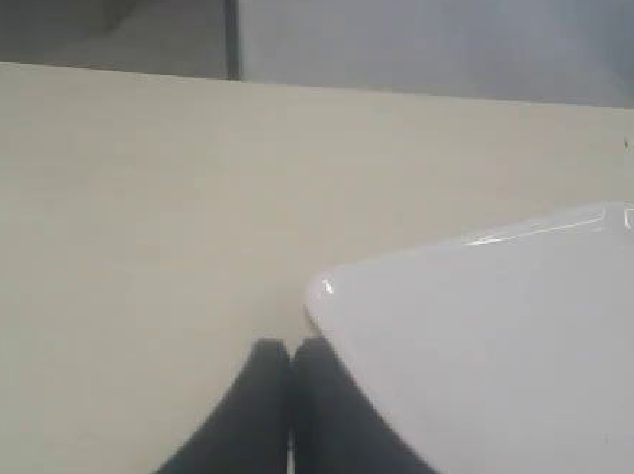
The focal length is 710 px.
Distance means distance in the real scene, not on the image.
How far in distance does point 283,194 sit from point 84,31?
2.31m

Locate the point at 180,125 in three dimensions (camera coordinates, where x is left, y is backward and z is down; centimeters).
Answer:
(11.6, -59.9, -9.5)

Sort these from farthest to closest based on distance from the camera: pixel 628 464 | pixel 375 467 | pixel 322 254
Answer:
1. pixel 322 254
2. pixel 628 464
3. pixel 375 467

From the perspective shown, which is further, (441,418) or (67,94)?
(67,94)

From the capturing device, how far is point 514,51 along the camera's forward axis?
0.88 meters

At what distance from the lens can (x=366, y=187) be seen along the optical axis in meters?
0.53

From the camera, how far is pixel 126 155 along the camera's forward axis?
1.805 ft

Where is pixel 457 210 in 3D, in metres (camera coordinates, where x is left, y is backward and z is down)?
(-0.100, -0.509, -0.019)

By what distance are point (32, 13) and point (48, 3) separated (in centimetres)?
13.8

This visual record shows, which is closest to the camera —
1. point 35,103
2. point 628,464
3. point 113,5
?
point 628,464

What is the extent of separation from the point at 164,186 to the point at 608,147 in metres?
0.36

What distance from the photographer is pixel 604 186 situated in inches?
21.58

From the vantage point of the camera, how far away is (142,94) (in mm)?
643

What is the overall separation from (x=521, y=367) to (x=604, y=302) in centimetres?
8.2

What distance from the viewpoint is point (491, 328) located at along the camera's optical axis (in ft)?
1.32

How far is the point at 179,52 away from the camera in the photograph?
240.6 centimetres

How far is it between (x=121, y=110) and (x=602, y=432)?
17.84 inches

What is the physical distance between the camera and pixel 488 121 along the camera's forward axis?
0.63m

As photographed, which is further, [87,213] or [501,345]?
[87,213]

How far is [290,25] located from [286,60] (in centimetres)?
4.6

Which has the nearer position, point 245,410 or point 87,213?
point 245,410

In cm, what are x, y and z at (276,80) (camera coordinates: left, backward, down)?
(5.3, -91.6, -20.3)

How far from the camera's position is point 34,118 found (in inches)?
23.38
